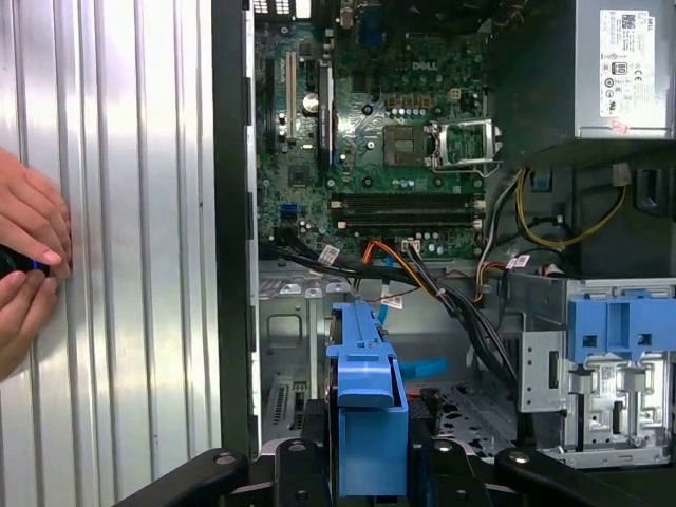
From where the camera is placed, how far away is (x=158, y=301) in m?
0.444

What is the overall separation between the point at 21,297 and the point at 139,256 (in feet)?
0.357

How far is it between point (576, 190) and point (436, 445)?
437 millimetres

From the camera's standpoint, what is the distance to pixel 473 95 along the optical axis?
1.424 feet

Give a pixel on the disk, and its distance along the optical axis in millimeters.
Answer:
(369,406), 122 millimeters

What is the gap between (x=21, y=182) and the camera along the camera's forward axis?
1.313ft

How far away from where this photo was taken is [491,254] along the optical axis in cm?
45.5

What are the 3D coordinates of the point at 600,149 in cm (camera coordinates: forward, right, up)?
(34.1, 21.8, 8.9)

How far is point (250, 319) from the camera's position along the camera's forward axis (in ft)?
0.927

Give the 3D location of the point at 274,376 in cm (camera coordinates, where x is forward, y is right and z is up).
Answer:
(44.8, -6.6, -12.7)

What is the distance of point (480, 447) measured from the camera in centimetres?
33.9

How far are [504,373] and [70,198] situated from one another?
0.453 m

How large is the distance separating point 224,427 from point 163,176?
276mm

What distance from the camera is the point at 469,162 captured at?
426 millimetres

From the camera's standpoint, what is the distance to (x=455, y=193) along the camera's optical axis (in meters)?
0.438

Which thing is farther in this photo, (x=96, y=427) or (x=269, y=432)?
(x=96, y=427)

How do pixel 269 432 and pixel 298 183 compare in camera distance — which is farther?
pixel 298 183

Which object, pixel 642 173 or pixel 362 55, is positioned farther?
pixel 362 55
